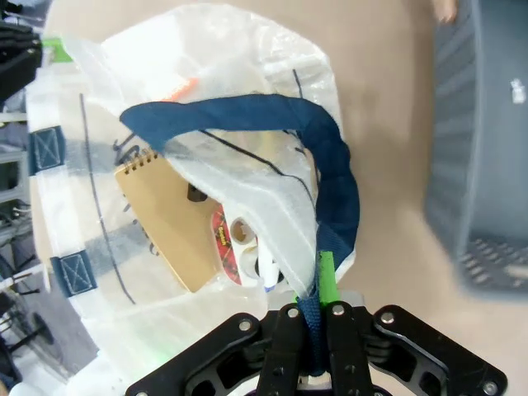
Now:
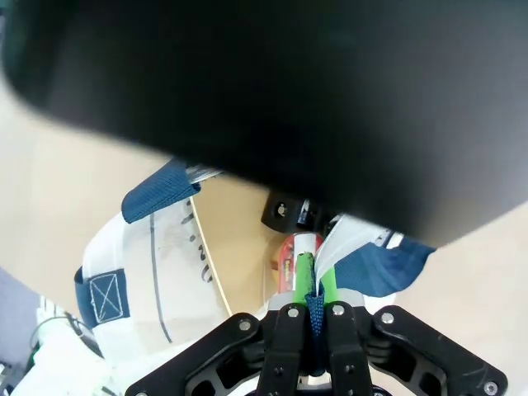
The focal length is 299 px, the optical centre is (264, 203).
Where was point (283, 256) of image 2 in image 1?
[214, 223]
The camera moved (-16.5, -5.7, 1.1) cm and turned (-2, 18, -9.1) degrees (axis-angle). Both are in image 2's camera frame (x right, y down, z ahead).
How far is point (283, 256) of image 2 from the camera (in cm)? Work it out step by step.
In image 1: (214, 223)
Lens distortion: small
Without the rotation = (214, 223) rotated by (2, -18, 9.1) degrees = (107, 197)
Shift in x = 107 - 283 = -176 px
Pixels from centre = 107 - 264 = -157 px
Depth = (focal length × move right - pixels from centre × move ahead) / shift = (299 × (-16.5) - (-157) × 1.1) / (-176) = (-4933.5 - (-172.7)) / (-176) = -4760.8 / (-176) = 27.1 cm
